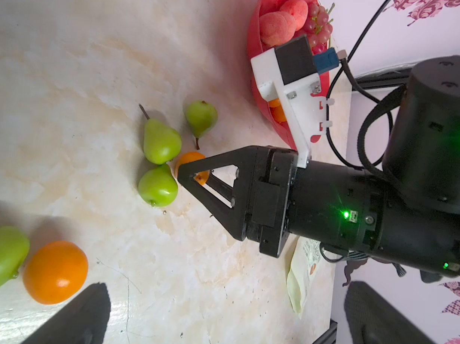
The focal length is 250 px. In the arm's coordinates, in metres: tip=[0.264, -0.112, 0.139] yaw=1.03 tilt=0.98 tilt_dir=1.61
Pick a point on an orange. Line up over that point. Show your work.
Orange: at (55, 271)
Spot straight below the gripper: (76, 235)
Error right in the picture ≈ -0.021 m
Error up in the picture ≈ -0.009 m
Picture right, in the arm's axes = (cos(yaw), sin(yaw)) = (cos(1.03), sin(1.03)) = (0.515, 0.857)
Picture up, in the arm's axes = (-sin(yaw), cos(yaw)) = (-0.857, 0.515)
Move = error right × picture right + error up × picture up = -0.021 × (0.515, 0.857) + (-0.009) × (-0.857, 0.515) = (-0.003, -0.023) m
New position = tip + move = (0.264, -0.112) + (-0.003, -0.023) = (0.261, -0.135) m
Distance to move = √((-0.003)² + (-0.023)²) = 0.023 m
Lined up before the move (within 0.02 m)? 0.023 ≥ 0.02, so no
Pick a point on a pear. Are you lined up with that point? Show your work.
Pear: at (162, 140)
Spot straight below the gripper: (76, 235)
Error right in the picture ≈ 0.053 m
Error up in the picture ≈ 0.063 m
Picture right, in the arm's axes = (cos(yaw), sin(yaw)) = (cos(1.03), sin(1.03)) = (0.515, 0.857)
Picture up, in the arm's axes = (-sin(yaw), cos(yaw)) = (-0.857, 0.515)
Move = error right × picture right + error up × picture up = 0.053 × (0.515, 0.857) + 0.063 × (-0.857, 0.515) = (-0.027, 0.078) m
New position = tip + move = (0.264, -0.112) + (-0.027, 0.078) = (0.237, -0.034) m
Distance to move = √((-0.027)² + 0.078²) = 0.083 m
Lined up (within 0.02 m)? 0.083 ≥ 0.02, so no
